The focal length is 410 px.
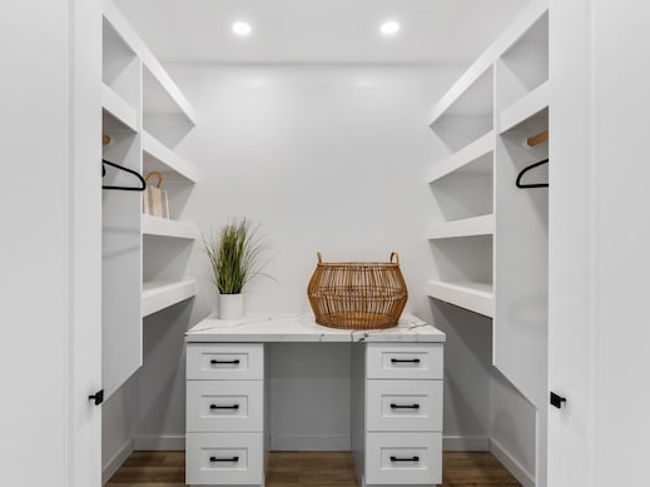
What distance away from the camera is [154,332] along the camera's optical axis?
249 centimetres

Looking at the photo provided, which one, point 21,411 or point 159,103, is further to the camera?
point 159,103

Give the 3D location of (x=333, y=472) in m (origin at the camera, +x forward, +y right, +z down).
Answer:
(2.26, 0.05, 1.29)

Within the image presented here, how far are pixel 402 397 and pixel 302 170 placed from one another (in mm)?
1451

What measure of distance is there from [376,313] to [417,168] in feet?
3.36

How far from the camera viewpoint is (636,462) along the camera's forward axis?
0.66 m

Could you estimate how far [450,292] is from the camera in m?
2.21

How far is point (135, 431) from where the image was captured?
2473 mm

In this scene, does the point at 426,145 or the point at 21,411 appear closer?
the point at 21,411

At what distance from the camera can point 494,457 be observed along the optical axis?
8.16 ft

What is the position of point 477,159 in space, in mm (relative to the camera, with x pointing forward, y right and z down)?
(1994, 729, -401)

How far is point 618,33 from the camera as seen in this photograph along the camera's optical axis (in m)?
0.74

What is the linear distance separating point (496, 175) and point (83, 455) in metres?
1.63

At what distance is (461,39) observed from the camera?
2.32 m

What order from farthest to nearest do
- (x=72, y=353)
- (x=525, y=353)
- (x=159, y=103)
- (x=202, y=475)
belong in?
(x=159, y=103) > (x=202, y=475) > (x=525, y=353) > (x=72, y=353)

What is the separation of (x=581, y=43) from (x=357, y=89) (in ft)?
6.17

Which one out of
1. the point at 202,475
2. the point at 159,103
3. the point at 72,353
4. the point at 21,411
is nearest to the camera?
the point at 21,411

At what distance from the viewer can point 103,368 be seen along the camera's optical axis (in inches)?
60.6

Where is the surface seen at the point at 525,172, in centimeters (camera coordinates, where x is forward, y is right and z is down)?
(160, 77, -27)

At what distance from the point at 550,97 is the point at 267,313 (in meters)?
1.98

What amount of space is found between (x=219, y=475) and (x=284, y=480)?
1.31ft

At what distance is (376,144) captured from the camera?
2616 millimetres

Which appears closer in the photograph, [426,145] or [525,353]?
[525,353]
